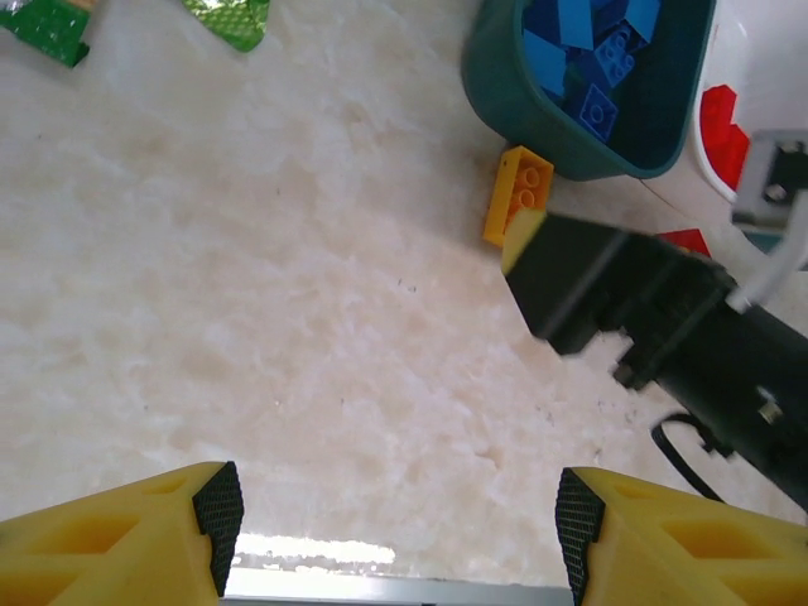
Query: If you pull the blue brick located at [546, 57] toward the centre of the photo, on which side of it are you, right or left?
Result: left
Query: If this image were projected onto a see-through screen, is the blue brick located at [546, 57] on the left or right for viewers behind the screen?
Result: left
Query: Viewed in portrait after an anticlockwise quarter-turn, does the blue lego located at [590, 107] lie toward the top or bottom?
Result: top
